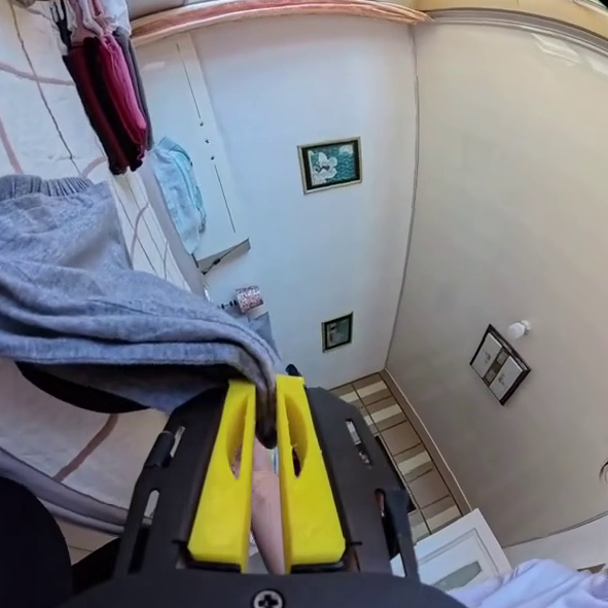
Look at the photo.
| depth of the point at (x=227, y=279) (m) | 2.756 |
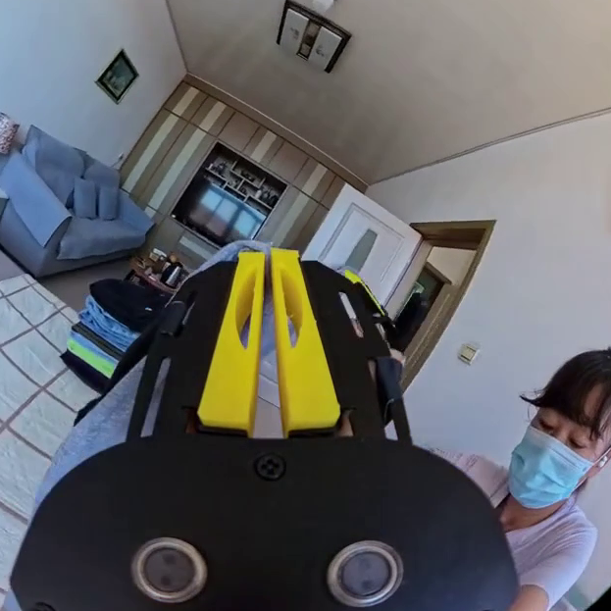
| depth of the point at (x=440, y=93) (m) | 1.537 |
